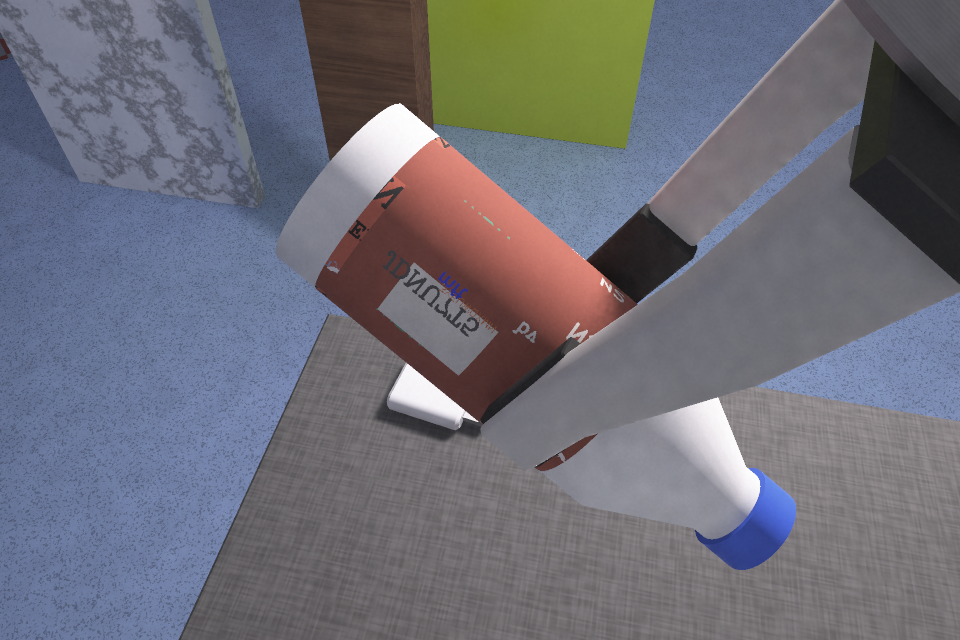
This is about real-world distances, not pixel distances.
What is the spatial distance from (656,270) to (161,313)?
1.619m

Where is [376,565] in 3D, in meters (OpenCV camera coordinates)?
(-0.055, 0.131, 0.384)

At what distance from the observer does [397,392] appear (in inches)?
17.32

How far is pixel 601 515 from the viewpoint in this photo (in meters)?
0.403

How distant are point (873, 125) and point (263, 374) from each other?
1.535 metres

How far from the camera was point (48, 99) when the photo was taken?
1.735 meters

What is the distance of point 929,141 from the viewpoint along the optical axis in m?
0.095

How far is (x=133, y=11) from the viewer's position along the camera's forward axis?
149.8 centimetres

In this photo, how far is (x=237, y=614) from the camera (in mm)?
368

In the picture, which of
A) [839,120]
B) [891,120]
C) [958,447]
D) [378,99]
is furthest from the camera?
[839,120]

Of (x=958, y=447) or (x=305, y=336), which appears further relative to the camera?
(x=305, y=336)

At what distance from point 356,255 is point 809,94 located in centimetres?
12.8

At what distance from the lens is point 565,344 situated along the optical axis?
17.3 centimetres

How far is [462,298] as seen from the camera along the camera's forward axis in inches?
7.66

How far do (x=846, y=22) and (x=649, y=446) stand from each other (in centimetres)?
11.9

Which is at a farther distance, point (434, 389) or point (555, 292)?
point (434, 389)

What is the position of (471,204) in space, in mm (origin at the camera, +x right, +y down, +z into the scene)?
(-2, -32, 199)
